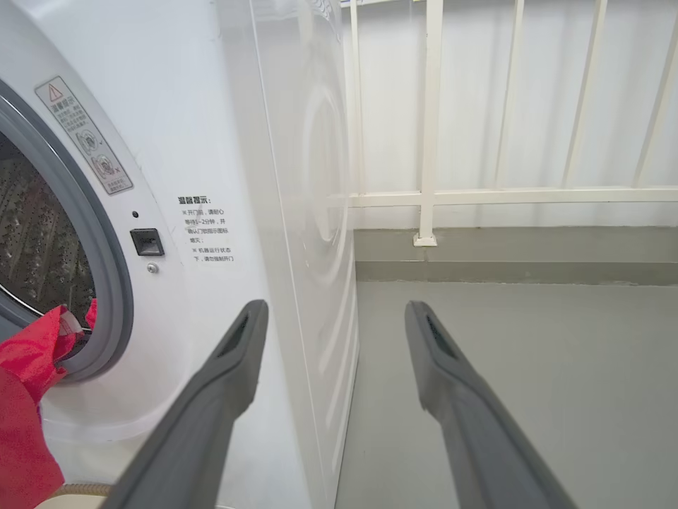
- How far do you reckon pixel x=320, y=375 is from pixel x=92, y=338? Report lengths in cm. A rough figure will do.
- 24 centimeters.
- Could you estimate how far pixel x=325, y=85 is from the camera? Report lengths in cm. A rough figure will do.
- 43 centimeters.
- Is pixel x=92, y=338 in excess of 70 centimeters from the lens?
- No.
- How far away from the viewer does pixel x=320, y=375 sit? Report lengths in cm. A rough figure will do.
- 40 centimeters.
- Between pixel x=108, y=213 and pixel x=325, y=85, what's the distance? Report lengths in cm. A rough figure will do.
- 29 centimeters.
